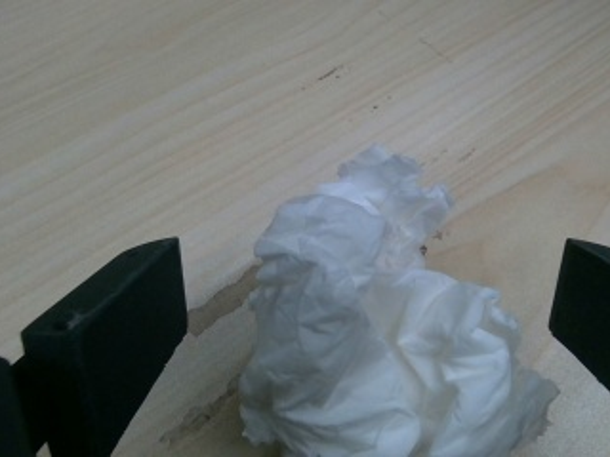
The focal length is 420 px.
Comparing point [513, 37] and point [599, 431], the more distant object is point [513, 37].
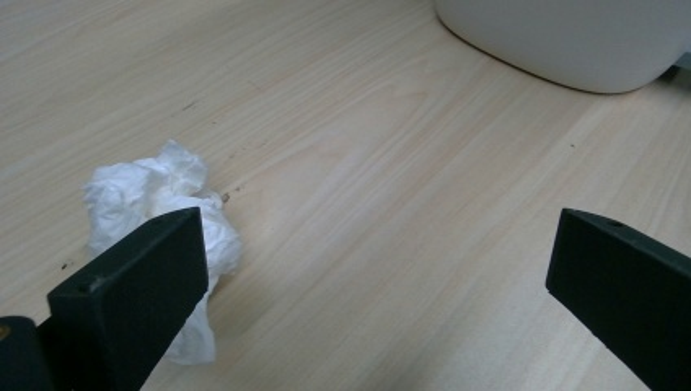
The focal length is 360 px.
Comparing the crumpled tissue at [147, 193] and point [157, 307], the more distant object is the crumpled tissue at [147, 193].
